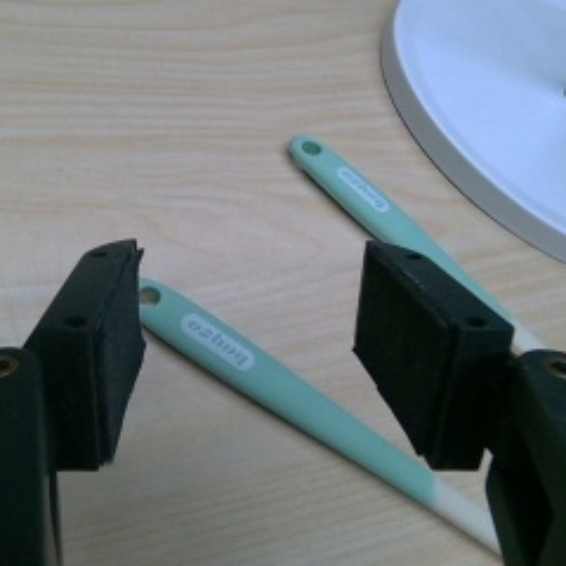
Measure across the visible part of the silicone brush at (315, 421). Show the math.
Real span ~ 1.1 cm
Endpoints: (308, 432), (329, 401)
Span in the image = sqrt((329 - 308)**2 + (432 - 401)**2) = 37 px
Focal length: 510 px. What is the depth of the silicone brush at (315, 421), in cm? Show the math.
Depth = focal length * real span / span in the image = 510 * 1.1 / 37 = 15.2 cm
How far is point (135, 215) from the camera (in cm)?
17.5
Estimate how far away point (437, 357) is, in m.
0.08
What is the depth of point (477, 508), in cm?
14.7
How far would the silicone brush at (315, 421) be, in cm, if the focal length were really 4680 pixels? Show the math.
Depth = focal length * real span / span in the image = 4680 * 1.1 / 37 = 139.1 cm
